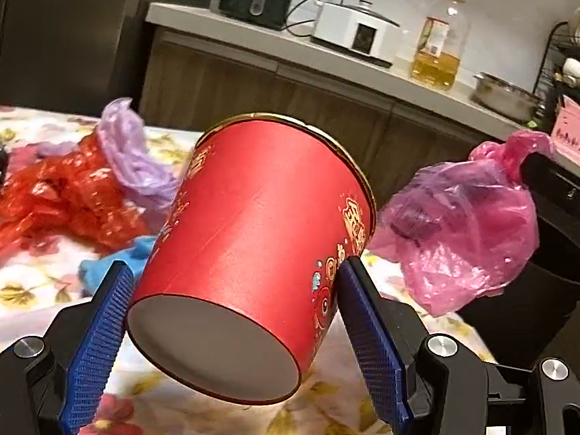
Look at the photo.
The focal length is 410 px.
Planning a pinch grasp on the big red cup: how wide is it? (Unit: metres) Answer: 0.052 meters
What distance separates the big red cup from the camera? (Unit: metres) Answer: 0.102 meters
